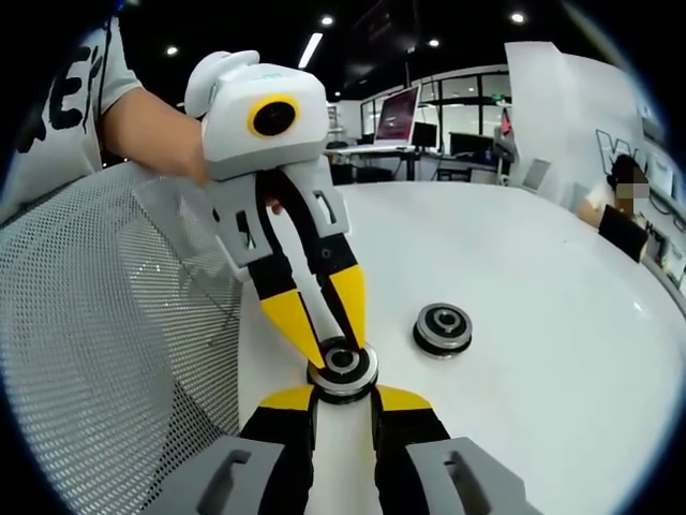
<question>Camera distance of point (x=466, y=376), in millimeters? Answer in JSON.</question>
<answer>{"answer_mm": 127}</answer>
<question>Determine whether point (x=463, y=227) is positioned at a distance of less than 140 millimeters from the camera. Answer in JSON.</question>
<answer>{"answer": false}</answer>
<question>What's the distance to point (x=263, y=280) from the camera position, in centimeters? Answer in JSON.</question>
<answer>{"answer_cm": 12}</answer>
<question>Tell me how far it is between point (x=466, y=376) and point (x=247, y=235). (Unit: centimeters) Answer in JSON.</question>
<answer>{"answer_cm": 17}</answer>
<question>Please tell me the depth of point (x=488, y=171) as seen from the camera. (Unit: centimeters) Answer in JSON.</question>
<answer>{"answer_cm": 181}</answer>
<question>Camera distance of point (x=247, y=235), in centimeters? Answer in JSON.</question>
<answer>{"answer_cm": 12}</answer>
